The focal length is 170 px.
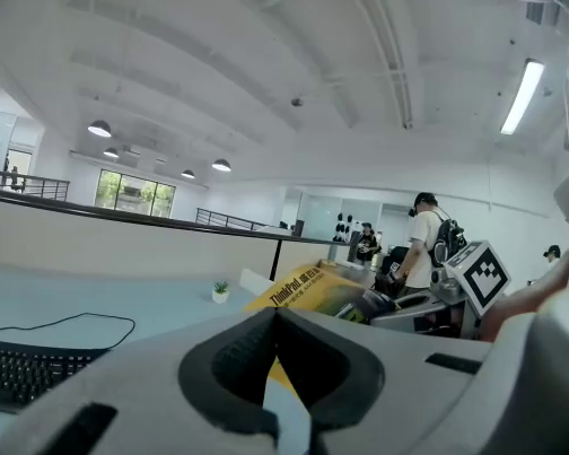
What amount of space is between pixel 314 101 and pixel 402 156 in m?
2.077

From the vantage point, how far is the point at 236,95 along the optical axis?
3082 millimetres

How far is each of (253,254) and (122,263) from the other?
29.55 inches

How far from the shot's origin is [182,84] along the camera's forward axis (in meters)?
2.657

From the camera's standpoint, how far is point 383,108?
2.601m

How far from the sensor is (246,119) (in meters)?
3.964

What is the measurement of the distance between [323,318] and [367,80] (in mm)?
3427

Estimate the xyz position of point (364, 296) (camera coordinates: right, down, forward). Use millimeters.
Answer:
(117, 100, 228)

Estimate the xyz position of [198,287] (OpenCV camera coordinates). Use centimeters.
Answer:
(-38.9, 27.6, 69.2)

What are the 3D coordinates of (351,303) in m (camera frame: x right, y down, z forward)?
(0.097, 0.108, 0.225)

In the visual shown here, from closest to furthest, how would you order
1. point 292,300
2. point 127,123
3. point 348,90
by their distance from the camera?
point 292,300
point 348,90
point 127,123

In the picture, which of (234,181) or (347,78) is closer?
(347,78)

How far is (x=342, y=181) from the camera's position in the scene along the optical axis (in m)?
3.459

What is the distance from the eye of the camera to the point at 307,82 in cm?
253.9

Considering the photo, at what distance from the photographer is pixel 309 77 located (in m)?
2.256

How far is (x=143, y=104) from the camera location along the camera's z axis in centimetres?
294.6

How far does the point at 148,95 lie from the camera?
2.668 m

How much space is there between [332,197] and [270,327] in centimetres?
552.7

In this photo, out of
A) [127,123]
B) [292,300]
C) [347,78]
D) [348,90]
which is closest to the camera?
[292,300]

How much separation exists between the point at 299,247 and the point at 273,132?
13.632 ft

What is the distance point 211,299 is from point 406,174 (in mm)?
3508

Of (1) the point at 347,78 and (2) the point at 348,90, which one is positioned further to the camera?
(2) the point at 348,90
